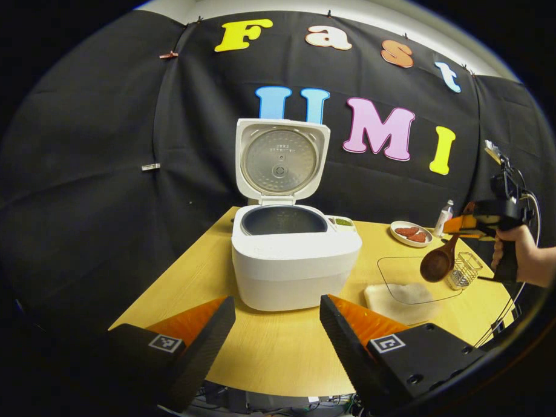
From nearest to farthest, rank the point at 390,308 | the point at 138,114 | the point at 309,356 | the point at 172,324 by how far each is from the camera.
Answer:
the point at 172,324 < the point at 309,356 < the point at 390,308 < the point at 138,114

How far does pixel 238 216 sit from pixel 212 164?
0.515m

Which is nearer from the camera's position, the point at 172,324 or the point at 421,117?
the point at 172,324

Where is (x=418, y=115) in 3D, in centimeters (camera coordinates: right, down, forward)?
(70.0, -52.7, 65.7)

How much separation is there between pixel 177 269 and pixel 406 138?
3.552 feet

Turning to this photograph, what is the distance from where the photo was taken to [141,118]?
60.9 cm

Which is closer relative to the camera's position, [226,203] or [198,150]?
[198,150]

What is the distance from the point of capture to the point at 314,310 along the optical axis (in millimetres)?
356

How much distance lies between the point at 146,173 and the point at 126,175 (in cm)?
12.4

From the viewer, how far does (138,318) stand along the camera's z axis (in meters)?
0.254

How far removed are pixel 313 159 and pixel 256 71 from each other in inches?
24.43

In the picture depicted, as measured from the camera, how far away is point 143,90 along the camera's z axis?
542mm

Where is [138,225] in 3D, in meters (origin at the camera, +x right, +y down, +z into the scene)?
(-0.648, 0.087, 0.726)

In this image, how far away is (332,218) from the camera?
2.666 ft

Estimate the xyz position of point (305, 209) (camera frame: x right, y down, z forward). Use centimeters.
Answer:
(7.5, 0.4, 53.2)

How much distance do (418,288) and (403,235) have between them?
14.75 inches

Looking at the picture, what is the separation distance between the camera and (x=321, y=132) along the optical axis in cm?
45.3

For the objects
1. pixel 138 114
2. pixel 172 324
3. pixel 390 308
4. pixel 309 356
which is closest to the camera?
pixel 172 324

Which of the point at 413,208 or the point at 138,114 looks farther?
the point at 413,208

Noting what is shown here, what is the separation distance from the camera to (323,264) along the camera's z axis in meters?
0.294

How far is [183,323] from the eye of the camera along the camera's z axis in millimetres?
91

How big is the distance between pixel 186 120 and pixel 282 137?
61.9 cm

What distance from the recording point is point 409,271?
0.465m
